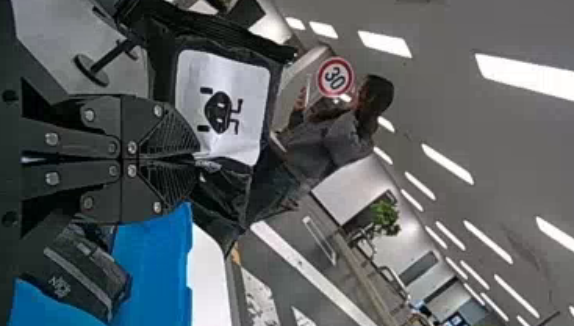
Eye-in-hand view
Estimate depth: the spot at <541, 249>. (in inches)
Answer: ~175.1 in
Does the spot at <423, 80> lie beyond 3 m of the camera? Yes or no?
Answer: Yes
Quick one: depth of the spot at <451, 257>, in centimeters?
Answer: ~732.2 cm
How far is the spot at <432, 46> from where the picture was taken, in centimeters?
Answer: ~352.8 cm
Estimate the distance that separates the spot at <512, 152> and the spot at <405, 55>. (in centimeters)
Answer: ~169.5 cm
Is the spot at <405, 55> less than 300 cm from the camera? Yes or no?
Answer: No
